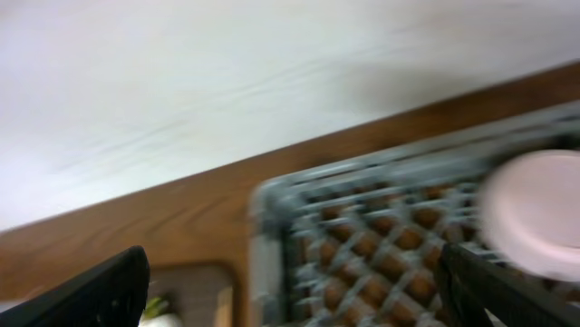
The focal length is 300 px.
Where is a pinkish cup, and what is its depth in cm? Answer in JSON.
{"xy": [535, 213], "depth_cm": 24.6}
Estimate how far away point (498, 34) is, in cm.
33.5
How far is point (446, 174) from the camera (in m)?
0.352
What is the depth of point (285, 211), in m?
0.394
